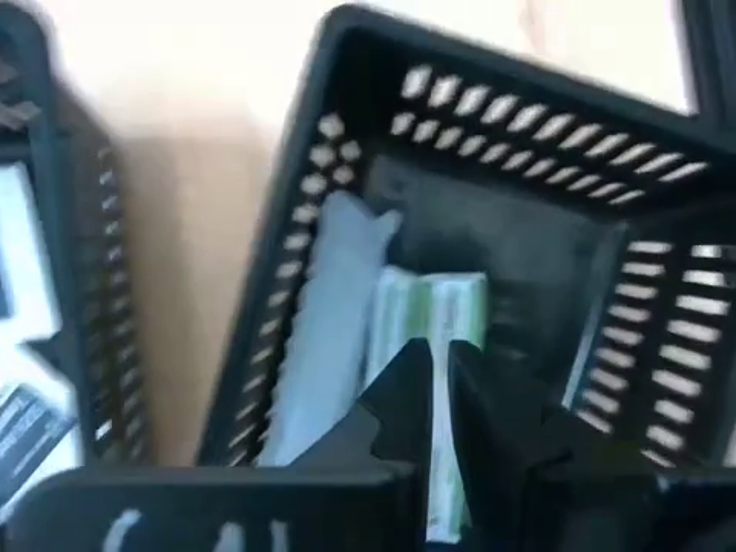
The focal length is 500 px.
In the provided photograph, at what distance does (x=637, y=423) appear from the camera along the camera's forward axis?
0.142 m

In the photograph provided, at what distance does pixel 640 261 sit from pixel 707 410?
0.052 m

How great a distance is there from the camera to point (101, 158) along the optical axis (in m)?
0.145

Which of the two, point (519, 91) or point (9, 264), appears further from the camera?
point (9, 264)

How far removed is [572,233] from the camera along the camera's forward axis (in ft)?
0.532

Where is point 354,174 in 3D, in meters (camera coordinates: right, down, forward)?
(-0.004, -0.032, 0.155)

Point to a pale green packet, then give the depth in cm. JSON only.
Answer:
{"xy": [425, 313], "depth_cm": 15.4}

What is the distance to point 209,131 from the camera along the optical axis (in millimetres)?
160

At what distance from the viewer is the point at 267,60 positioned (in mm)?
159

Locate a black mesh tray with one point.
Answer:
[548, 244]

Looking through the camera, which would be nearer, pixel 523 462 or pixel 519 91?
pixel 523 462

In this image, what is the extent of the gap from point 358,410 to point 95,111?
14.0cm

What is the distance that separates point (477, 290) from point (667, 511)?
122 mm

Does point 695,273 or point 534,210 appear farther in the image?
point 534,210

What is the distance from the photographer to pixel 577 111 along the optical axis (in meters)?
0.110

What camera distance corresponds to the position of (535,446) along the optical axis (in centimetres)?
6.1

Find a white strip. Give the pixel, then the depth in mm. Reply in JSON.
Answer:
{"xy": [325, 331], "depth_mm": 150}

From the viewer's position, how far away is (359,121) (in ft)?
0.461

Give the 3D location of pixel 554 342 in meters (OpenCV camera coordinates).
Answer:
(0.063, 0.022, 0.163)

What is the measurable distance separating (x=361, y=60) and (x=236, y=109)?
6.0cm
